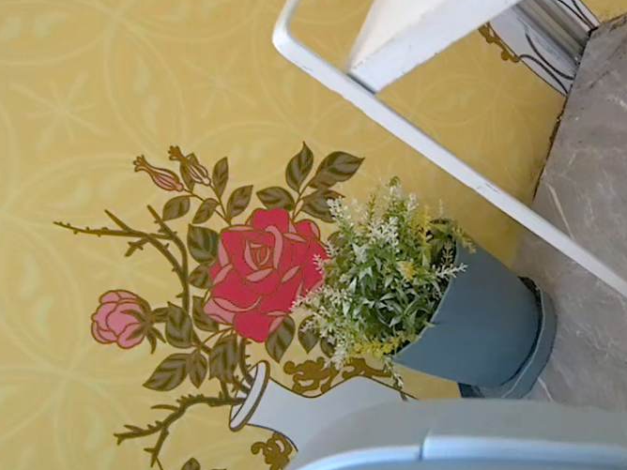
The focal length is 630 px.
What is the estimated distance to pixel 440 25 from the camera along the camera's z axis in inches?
6.69

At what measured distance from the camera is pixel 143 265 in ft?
2.146

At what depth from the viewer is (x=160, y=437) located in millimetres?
644

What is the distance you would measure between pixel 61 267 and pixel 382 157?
0.332 meters

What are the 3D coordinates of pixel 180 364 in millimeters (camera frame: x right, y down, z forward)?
(-115, 116, 656)

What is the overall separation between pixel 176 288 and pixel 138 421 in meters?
0.117

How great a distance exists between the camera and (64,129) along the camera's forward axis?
0.642m

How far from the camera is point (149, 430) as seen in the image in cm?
64.0

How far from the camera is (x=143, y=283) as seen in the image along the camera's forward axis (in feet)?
2.141

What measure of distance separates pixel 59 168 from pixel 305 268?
0.231 meters

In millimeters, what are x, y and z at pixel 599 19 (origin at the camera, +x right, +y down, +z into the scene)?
(368, -265, 772)

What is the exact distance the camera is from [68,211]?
63.7cm

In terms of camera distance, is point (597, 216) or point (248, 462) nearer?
point (597, 216)

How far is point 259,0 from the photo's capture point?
2.349 ft

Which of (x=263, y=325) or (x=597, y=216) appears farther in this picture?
(x=263, y=325)

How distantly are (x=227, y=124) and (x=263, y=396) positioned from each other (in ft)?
0.848

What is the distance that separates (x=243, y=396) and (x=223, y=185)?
197 mm

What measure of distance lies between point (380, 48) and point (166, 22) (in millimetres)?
522

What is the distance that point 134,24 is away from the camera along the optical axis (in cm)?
67.0

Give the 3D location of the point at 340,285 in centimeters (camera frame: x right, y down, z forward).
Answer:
(2.9, 4.4, 59.6)
